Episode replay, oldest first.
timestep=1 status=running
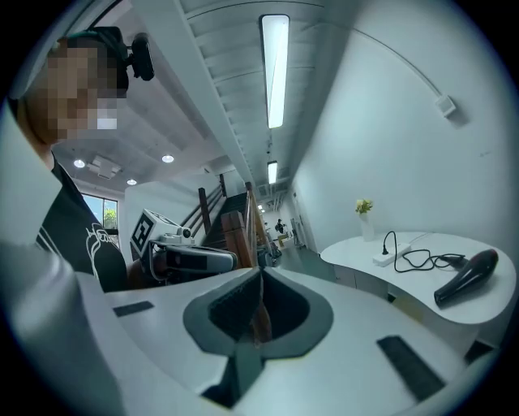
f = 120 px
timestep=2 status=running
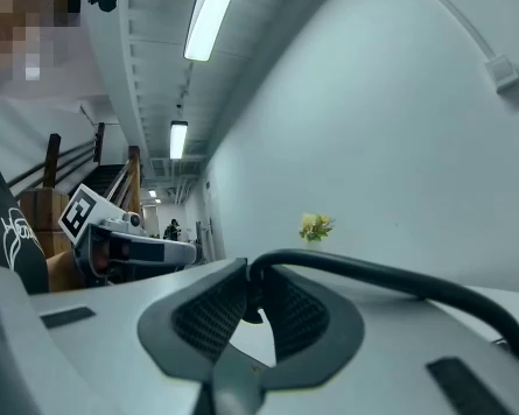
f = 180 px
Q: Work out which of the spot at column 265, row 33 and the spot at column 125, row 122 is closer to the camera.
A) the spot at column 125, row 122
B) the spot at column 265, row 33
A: B
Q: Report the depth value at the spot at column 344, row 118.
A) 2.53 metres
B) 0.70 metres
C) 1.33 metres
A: B
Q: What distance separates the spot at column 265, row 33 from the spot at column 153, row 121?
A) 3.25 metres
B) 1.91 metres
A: B
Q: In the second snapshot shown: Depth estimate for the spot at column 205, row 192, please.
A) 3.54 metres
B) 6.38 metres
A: A
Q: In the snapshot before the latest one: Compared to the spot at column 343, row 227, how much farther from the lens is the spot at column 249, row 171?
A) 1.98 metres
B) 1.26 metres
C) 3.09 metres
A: B
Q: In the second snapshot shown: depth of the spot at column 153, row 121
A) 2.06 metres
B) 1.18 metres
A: A
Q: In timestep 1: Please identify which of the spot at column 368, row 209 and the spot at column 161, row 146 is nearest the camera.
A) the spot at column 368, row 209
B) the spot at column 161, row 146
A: A
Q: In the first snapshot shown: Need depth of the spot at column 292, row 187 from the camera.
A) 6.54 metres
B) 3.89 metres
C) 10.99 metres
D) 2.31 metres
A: B
